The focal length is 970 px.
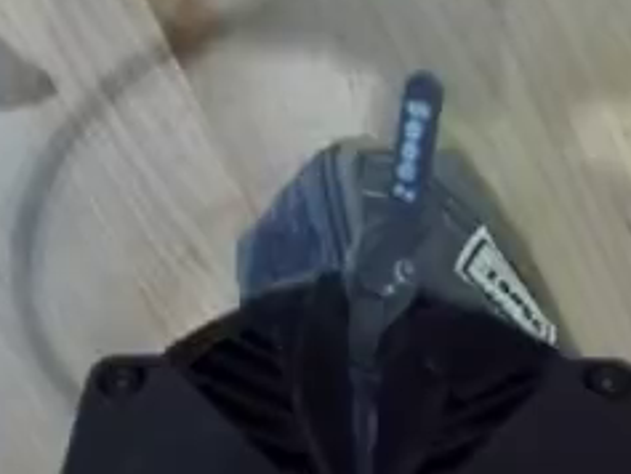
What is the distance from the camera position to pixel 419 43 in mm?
290

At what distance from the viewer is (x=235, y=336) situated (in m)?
0.18

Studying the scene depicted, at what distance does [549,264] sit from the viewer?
0.30 metres

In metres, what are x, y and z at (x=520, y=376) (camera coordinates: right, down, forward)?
(0.036, 0.024, 0.168)

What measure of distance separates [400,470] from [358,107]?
0.16 meters

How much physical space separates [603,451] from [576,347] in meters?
0.16

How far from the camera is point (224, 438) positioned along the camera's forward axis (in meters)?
0.15

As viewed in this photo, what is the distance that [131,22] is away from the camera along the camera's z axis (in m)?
0.29

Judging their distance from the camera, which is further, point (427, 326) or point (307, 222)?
point (307, 222)

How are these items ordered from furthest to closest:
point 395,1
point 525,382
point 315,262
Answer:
point 395,1
point 315,262
point 525,382

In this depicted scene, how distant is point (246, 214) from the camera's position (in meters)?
0.30

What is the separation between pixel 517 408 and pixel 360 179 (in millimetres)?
77

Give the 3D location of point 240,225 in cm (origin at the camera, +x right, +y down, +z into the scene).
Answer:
(-2.3, -0.4, 30.5)

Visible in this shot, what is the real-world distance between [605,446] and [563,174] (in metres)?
0.16

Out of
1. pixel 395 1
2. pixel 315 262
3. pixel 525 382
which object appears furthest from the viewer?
pixel 395 1

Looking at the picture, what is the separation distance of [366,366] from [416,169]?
39 mm

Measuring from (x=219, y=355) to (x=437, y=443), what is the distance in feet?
0.14

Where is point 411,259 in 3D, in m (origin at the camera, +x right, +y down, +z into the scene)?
(0.019, 0.005, 0.194)

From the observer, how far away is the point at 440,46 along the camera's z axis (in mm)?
290

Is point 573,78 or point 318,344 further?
point 573,78

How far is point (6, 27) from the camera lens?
296 mm

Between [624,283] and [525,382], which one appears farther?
[624,283]

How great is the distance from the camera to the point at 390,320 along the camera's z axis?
19.1cm
